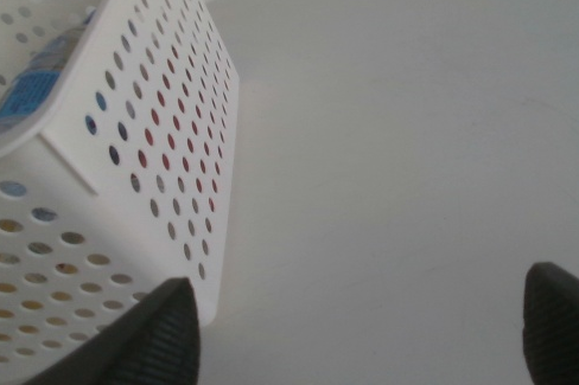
**What's the fingertip-to-target distance if the target is the bottle near (x=25, y=95)?**
About 9.6 in.

